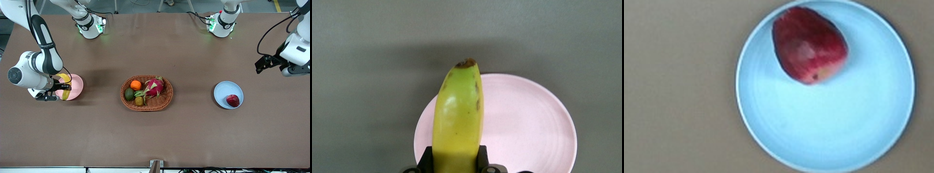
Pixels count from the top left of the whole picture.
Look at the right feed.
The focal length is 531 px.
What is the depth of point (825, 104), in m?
0.605
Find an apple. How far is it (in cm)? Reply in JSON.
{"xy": [811, 45], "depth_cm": 52.5}
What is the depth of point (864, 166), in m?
0.612
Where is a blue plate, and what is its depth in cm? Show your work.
Location: (835, 110)
Edge pixels: (735, 86), (915, 86)
Size in the image = 915 - 735 = 180 px
True size ≈ 20.1 cm
Distance = focal length * true size / size in the image = 531 * 20.1 / 180 = 59.3 cm
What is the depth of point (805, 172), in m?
0.620
